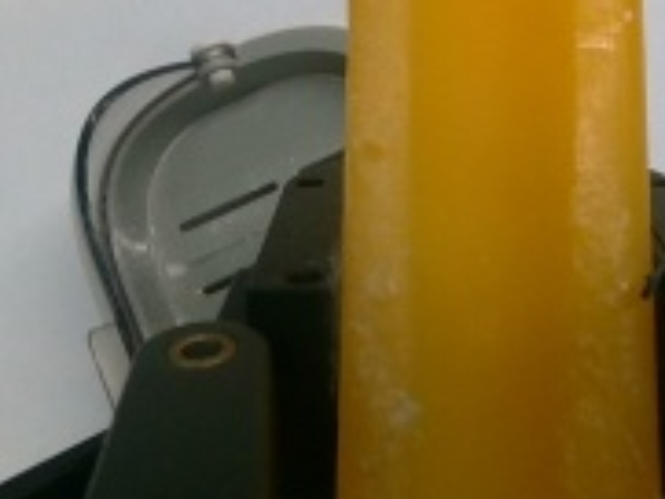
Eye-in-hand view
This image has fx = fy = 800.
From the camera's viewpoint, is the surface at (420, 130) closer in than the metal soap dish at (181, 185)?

Yep.

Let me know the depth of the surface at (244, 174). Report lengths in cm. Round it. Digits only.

20

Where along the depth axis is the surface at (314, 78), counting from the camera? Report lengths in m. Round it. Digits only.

0.19

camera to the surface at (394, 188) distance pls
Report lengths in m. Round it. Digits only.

0.08

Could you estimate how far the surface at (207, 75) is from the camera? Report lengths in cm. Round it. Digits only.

19

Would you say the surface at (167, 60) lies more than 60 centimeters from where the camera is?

Nope.

